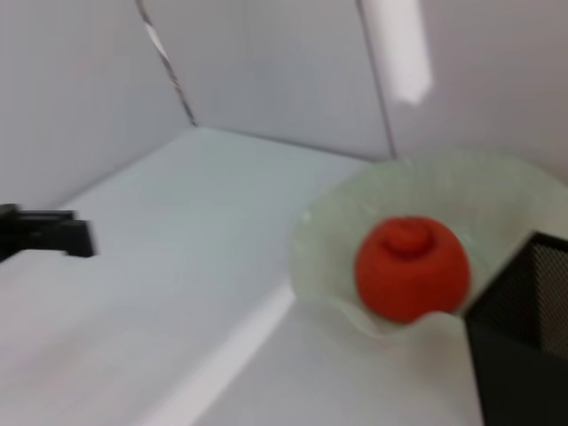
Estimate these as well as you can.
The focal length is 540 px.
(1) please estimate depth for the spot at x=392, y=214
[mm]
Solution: 489 mm.
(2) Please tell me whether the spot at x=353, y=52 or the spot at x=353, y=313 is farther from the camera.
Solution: The spot at x=353, y=52.
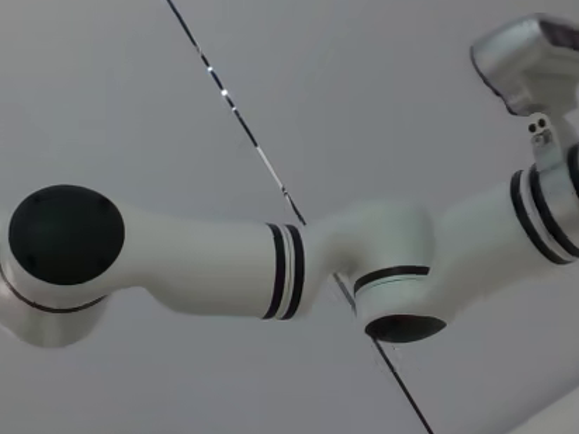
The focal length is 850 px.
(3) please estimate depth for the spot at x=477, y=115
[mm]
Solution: 889 mm.
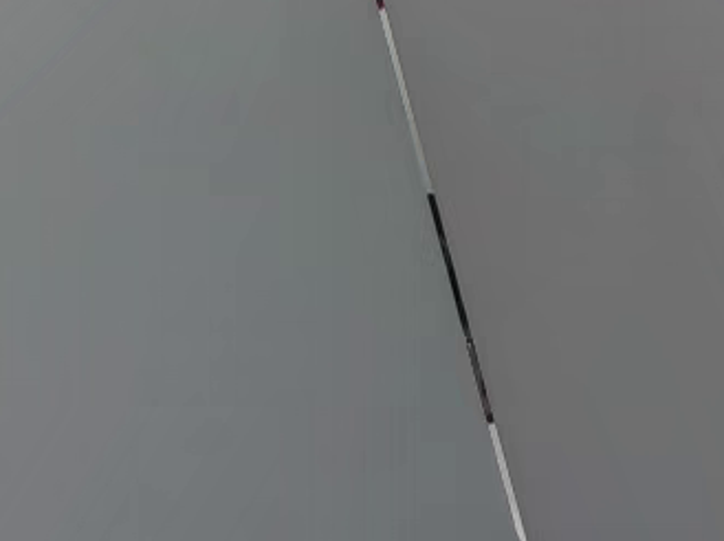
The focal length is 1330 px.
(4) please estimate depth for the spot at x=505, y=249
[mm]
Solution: 752 mm.
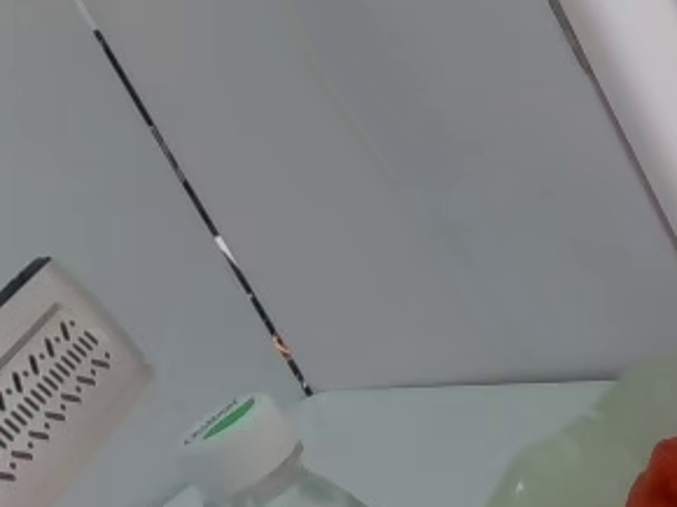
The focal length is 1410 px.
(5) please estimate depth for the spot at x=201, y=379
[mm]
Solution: 996 mm.
